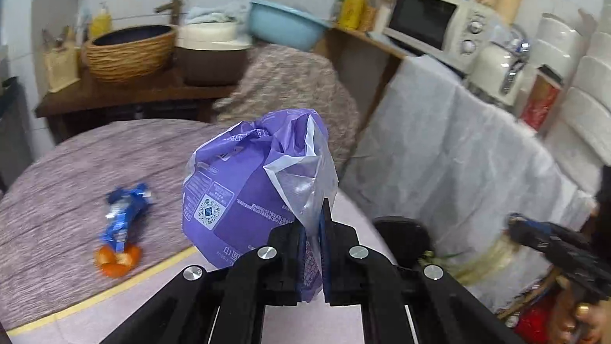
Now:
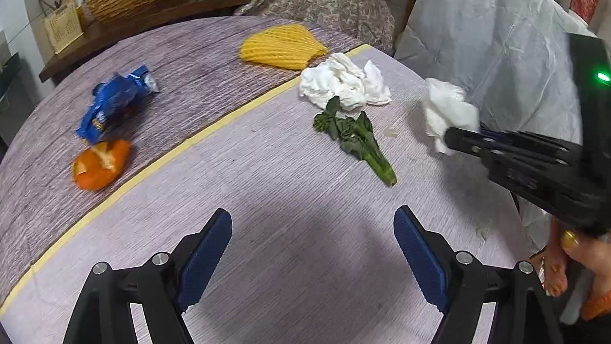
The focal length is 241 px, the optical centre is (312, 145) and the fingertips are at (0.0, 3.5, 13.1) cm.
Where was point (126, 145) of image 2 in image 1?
[137, 250]
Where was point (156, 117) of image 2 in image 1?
[155, 227]
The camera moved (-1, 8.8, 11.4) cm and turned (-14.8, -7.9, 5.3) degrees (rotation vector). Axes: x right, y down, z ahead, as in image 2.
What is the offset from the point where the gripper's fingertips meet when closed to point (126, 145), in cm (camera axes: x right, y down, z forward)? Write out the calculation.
In image 1: (137, 250)
Lens distortion: too large to triangulate
Depth by eye: about 17.1 cm
Right of the camera: about -17.0 cm
Down from the camera: about 0.0 cm
Offset = (right, down, depth) - fingertips = (-17.0, 0.0, 17.1) - (0.0, 3.5, 13.1) = (-17.0, -3.5, 4.0) cm
Between the fingers? no
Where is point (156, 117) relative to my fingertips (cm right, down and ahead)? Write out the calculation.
In image 1: (155, 227)
Lens distortion: too large to triangulate
Depth by eye: about 21.9 cm
Right of the camera: about -16.8 cm
Down from the camera: about -3.0 cm
Offset = (right, down, depth) - fingertips = (-16.8, -3.0, 21.9) - (0.0, 3.5, 13.1) = (-16.8, -6.5, 8.8) cm
Between the fingers? no
